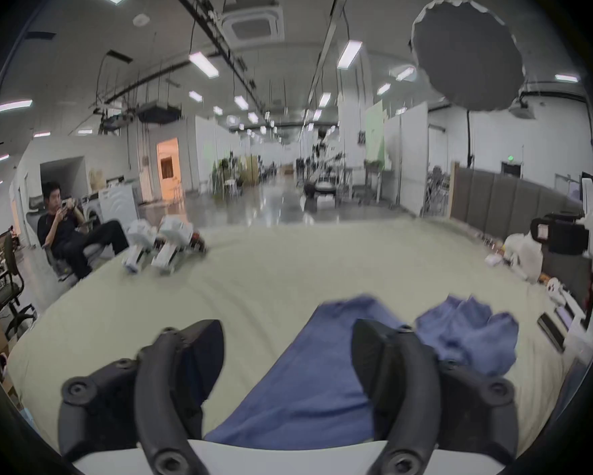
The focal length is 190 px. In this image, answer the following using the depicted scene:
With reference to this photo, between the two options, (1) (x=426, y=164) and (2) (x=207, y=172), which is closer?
(1) (x=426, y=164)

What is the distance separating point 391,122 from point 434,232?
3361 mm

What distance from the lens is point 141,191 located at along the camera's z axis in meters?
5.147

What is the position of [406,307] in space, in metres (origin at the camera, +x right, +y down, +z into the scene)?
(0.263, 0.168, 0.389)

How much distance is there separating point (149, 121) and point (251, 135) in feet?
12.743

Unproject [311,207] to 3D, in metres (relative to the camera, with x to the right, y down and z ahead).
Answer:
(0.281, -0.560, 3.557)

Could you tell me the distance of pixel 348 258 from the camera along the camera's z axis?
0.636 meters

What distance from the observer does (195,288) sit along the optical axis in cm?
48.9

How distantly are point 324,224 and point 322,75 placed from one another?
262.71 inches

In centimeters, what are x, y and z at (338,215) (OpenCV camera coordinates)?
(66.6, -34.5, 298.3)

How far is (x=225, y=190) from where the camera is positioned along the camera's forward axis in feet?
16.958

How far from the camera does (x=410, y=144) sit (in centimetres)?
253.8

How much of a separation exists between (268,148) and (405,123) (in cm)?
495.7

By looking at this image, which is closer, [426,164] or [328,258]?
[328,258]

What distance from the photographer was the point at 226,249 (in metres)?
0.745

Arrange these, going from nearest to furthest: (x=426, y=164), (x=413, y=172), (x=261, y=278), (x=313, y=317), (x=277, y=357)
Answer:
(x=277, y=357) < (x=313, y=317) < (x=261, y=278) < (x=426, y=164) < (x=413, y=172)

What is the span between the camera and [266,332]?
35.2 cm

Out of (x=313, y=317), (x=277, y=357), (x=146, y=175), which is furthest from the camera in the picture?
(x=146, y=175)

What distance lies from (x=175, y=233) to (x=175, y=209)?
4.621 metres

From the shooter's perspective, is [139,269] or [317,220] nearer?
[139,269]

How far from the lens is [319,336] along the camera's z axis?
336mm

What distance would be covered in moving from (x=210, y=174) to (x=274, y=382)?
701.1cm

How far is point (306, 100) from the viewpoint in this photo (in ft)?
20.242
